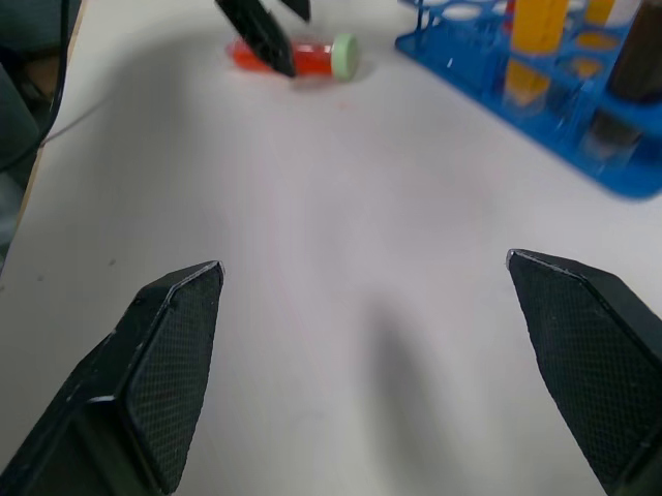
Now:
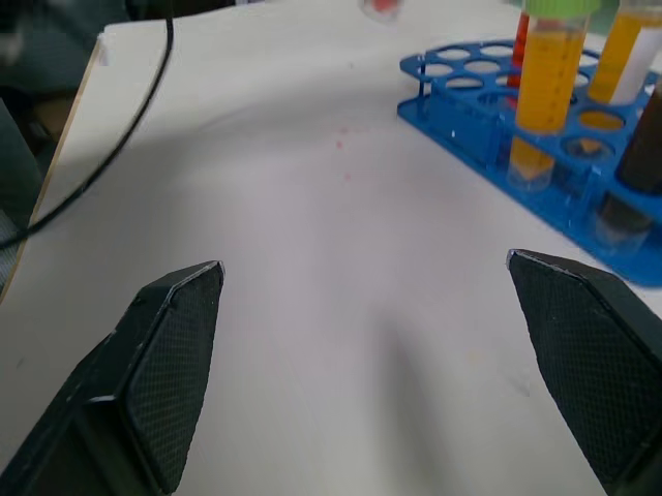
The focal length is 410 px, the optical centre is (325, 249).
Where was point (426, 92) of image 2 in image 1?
[424, 22]
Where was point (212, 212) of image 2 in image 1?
[216, 147]
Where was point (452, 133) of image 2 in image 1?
[449, 62]
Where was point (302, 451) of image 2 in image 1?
[310, 346]
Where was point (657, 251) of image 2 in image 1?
[646, 165]
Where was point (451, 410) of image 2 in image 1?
[445, 309]
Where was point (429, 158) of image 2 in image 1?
[427, 90]
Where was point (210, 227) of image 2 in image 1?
[215, 161]
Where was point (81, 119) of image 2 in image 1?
[79, 66]
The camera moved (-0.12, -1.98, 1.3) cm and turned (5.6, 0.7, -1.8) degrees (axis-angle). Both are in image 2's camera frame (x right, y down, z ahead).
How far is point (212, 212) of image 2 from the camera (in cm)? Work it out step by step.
In image 1: (216, 147)
Lens distortion: small
Corrected for the turn = (216, 147) rotated by (-5.6, -0.7, 1.8) degrees = (215, 185)
Parallax in y = 185 − 212 = -27 px
Pixels from centre = 185 − 249 = -64 px
Depth = (focal length × move down − pixels from centre × move ahead) ÷ parallax = (410 × (-1.98) − (-64) × 1.3) ÷ (-27) = (-811.8 − (-83.2)) ÷ (-27) = -728.6 ÷ (-27) = 27.0 cm
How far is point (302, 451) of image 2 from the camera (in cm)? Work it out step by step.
In image 1: (310, 346)
Lens distortion: small
Corrected for the turn = (310, 346) rotated by (-5.6, -0.7, 1.8) degrees = (301, 389)
Parallax in y = 389 − 451 = -62 px
Pixels from centre = 389 − 249 = 140 px
Depth = (focal length × move down − pixels from centre × move ahead) ÷ parallax = (410 × (-1.98) − 140 × 1.3) ÷ (-62) = (-811.8 − 182) ÷ (-62) = -993.8 ÷ (-62) = 16.0 cm
